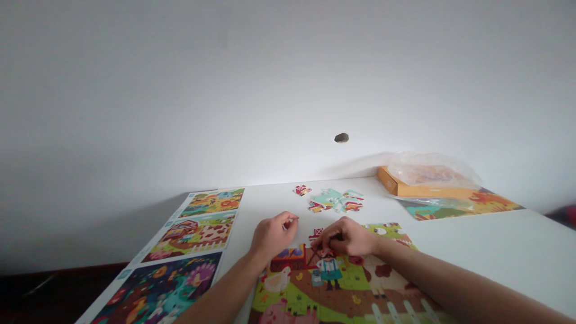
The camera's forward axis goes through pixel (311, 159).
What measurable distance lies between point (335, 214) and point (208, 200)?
0.393m

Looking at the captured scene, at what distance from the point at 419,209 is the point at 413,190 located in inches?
2.66

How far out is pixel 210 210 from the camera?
0.396 metres

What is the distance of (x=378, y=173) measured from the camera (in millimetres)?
505

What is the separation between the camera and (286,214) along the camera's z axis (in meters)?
0.315

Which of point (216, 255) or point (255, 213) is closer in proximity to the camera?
point (216, 255)

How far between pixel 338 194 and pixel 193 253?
14.92 inches

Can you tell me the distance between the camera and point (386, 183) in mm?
458

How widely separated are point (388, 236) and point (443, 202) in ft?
0.731

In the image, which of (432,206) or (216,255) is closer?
(216,255)

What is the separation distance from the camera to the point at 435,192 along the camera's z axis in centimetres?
41.3

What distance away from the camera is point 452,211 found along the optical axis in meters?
0.370

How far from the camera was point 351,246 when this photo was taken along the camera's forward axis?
0.246 m

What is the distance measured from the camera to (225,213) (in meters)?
0.385

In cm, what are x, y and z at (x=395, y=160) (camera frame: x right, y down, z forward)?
(24.7, 0.2, 41.4)

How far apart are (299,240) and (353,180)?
0.314 meters

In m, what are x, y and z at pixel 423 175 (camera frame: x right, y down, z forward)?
(0.283, 0.052, 0.357)

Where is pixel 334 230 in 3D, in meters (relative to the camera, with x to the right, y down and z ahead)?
(0.044, 0.185, 0.275)

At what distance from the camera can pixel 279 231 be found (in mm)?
280

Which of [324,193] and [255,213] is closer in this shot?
[255,213]

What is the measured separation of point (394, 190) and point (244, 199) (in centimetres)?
45.7
